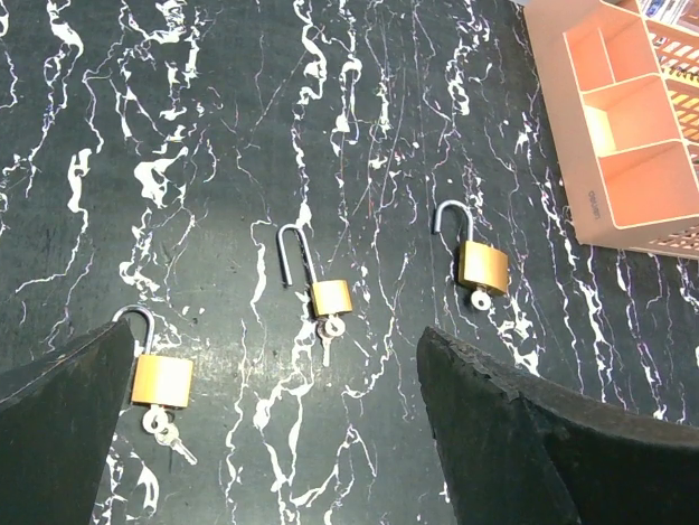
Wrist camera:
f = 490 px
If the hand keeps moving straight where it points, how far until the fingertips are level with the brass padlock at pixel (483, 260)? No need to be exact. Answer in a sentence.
The brass padlock at pixel (483, 260) is 21 centimetres ahead.
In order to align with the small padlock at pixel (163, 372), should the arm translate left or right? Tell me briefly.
left
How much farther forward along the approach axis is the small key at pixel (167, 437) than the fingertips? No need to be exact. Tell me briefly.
4 centimetres in the pointing direction.
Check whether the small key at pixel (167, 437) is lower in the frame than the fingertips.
Yes.
